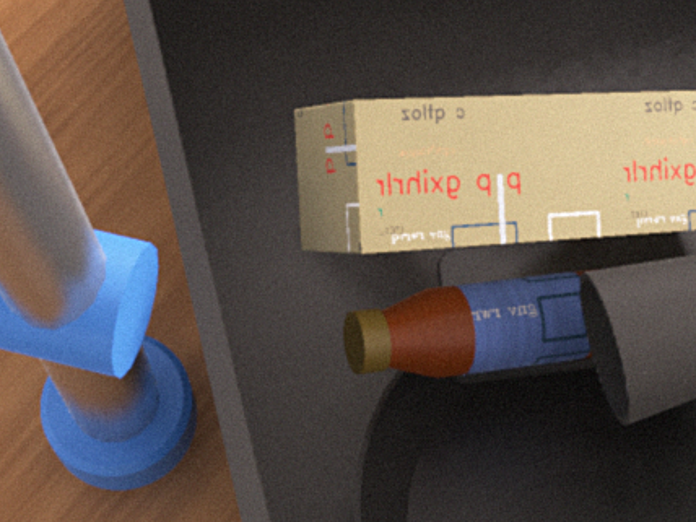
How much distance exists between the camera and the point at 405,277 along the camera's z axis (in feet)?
3.05

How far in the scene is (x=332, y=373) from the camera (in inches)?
35.72

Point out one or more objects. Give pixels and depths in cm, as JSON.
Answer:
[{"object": "pan", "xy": [595, 521], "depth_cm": 86.8}, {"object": "bottle", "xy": [472, 327], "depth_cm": 78.1}, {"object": "box", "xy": [519, 168], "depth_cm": 75.3}]

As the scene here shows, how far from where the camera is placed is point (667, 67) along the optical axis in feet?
3.21

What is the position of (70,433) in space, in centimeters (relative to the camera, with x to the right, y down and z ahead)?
(-14.3, 8.9, 86.4)

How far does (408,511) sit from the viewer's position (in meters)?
0.87

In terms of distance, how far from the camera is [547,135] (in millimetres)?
759

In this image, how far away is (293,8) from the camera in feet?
3.27

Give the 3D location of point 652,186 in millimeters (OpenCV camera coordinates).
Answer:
(145, -35, 783)

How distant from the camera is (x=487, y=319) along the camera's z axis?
2.571ft

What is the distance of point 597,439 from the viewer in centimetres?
88.5
